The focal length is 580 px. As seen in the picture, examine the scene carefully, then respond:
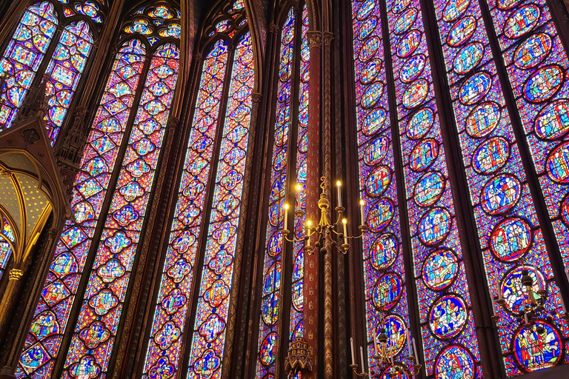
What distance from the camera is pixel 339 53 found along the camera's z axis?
40.4 feet

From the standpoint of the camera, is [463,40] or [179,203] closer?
[463,40]

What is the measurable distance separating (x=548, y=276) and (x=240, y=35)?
11.8 m

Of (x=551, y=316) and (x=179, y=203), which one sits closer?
(x=551, y=316)

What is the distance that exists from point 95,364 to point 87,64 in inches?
327

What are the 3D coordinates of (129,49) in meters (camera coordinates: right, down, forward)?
(-4.54, -4.09, 17.00)

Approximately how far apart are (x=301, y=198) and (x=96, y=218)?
5.73m

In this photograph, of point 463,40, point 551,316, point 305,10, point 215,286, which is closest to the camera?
point 551,316

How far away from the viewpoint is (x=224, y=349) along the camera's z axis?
1052 centimetres

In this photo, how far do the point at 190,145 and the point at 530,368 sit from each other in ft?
33.9

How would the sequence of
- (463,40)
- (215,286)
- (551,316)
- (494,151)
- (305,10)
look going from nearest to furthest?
(551,316) < (494,151) < (463,40) < (215,286) < (305,10)

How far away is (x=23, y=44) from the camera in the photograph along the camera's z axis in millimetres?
15195

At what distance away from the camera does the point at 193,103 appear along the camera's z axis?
1573 centimetres

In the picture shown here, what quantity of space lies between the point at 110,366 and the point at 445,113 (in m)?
8.16

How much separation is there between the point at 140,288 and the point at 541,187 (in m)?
8.44

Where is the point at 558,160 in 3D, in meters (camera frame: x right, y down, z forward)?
(3.63, -0.39, 7.69)

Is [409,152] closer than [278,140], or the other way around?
[409,152]

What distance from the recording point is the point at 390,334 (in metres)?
8.32

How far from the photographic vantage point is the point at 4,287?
12031 millimetres

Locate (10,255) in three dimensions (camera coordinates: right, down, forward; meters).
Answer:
(-5.97, 1.44, 12.63)

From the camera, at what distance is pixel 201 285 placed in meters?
12.2

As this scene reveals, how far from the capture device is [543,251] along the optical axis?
722 cm

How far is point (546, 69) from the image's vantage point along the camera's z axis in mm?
8539
